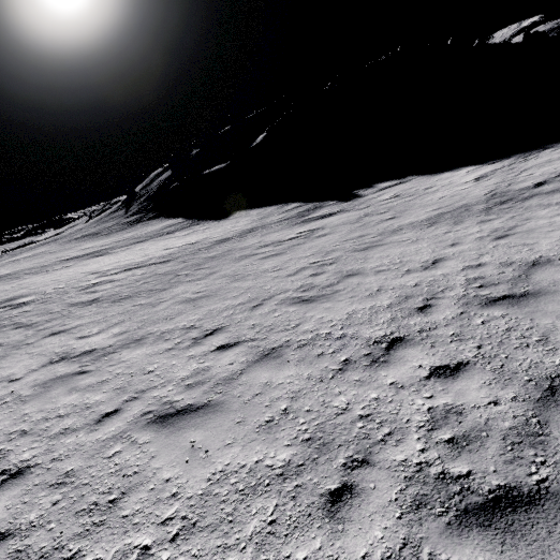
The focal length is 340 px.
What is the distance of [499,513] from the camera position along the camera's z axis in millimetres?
2951

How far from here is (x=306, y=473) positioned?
3777 mm

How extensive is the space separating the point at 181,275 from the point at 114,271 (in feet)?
23.6

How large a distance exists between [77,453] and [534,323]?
23.0ft

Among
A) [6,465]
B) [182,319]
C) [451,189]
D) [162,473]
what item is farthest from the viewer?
[451,189]

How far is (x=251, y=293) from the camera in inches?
396

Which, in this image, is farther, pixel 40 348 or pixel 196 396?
pixel 40 348

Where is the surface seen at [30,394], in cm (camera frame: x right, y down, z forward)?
(-516, 235, 727)

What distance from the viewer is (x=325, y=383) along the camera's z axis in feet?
16.9

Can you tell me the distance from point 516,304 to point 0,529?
7872 millimetres

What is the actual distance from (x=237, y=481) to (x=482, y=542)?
234 cm

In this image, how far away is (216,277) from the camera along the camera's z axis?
1290cm

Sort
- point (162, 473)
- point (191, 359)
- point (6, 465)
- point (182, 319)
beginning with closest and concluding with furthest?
point (162, 473)
point (6, 465)
point (191, 359)
point (182, 319)

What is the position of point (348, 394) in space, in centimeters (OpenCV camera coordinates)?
(94, 156, 482)

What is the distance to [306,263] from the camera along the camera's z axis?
11.7 metres

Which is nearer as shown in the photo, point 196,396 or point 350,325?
point 196,396

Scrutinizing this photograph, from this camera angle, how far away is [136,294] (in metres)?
13.3

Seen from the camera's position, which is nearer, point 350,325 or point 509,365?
point 509,365

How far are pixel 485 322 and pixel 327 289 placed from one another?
3.91 metres

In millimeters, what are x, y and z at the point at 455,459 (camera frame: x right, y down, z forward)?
(1746, 1779, 3503)

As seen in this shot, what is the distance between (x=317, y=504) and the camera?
3.42 meters

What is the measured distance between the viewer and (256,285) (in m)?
10.6

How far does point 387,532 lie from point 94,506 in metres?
3.22
